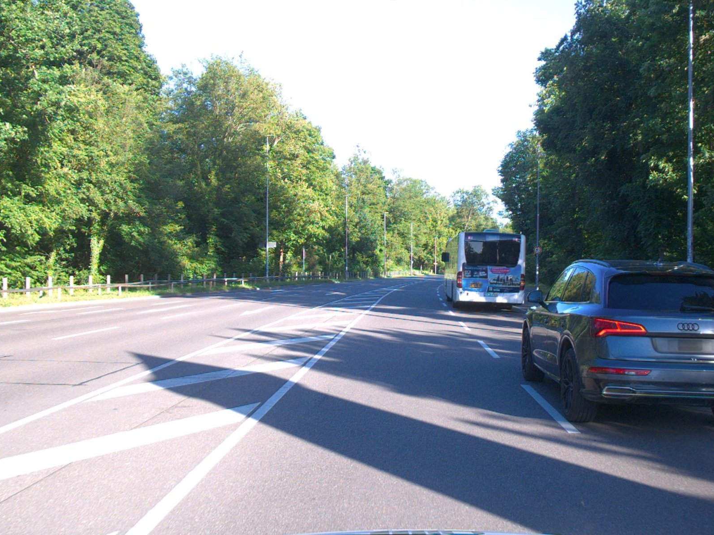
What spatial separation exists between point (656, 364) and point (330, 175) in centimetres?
6754

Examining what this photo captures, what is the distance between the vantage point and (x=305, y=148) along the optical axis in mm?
70287

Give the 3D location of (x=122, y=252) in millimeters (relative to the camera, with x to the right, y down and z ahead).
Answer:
(-15033, -948, 47080)

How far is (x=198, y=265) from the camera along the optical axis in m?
52.1

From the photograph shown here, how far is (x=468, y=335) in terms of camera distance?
57.2 feet

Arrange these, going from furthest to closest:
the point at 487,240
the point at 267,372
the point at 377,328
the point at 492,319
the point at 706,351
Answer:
the point at 487,240
the point at 492,319
the point at 377,328
the point at 267,372
the point at 706,351

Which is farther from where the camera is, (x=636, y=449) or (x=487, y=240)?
(x=487, y=240)

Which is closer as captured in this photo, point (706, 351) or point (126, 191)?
point (706, 351)

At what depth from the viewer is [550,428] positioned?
714 centimetres

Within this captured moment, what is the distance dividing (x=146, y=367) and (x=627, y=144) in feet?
83.5

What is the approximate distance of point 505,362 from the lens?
12405 millimetres

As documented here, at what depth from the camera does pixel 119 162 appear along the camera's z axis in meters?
38.6

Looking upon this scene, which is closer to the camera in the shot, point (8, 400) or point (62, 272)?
point (8, 400)

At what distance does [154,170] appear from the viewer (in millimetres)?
39723

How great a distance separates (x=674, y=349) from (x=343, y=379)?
500 cm

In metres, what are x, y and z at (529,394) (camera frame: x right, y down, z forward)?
(2.22, 1.55, 9.19)

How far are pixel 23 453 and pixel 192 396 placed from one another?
2.78m

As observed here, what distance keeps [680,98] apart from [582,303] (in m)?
20.4

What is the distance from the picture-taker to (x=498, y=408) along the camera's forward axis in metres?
8.18

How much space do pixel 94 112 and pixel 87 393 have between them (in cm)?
3494

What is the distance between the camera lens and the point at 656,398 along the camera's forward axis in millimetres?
6040

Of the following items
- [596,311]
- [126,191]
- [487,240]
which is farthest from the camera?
[126,191]

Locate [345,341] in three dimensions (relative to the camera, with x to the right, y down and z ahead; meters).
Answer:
(-0.24, 1.51, 15.33)
